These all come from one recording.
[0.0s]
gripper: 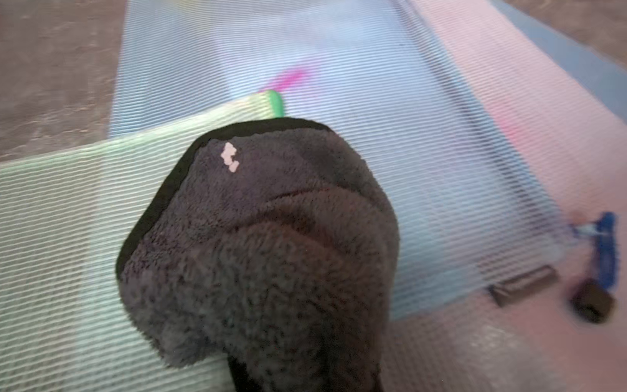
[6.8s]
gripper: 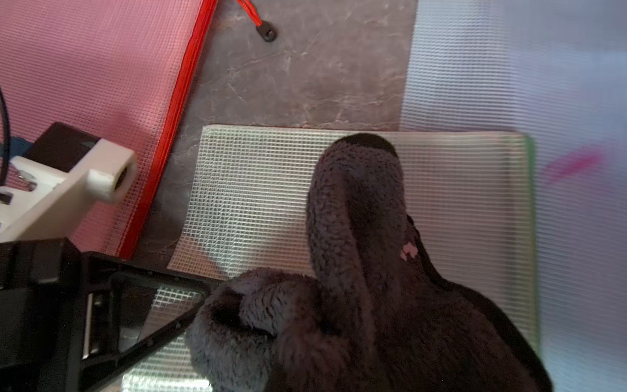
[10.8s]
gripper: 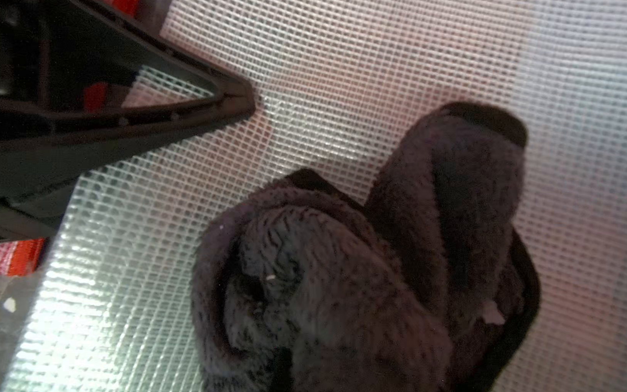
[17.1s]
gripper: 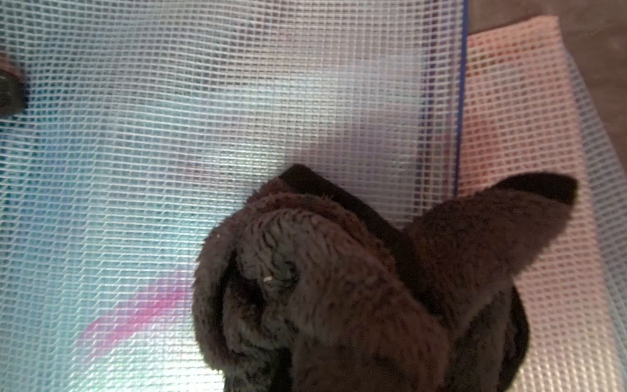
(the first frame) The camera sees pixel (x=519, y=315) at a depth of 4 inches.
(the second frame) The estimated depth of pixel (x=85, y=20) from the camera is 10 inches.
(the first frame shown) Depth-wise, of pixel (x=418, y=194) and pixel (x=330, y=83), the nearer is pixel (x=418, y=194).
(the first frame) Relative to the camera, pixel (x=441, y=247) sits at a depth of 5 inches.
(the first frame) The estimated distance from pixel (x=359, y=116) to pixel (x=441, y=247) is 3 inches.
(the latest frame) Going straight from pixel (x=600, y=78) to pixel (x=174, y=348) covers 8 inches.
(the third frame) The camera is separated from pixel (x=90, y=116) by 3 inches.
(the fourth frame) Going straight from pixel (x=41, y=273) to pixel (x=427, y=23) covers 8 inches.
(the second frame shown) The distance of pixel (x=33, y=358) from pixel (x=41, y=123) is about 8 inches.
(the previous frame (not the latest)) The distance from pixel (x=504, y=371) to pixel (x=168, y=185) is 6 inches.
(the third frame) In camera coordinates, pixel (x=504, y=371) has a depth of 4 inches.
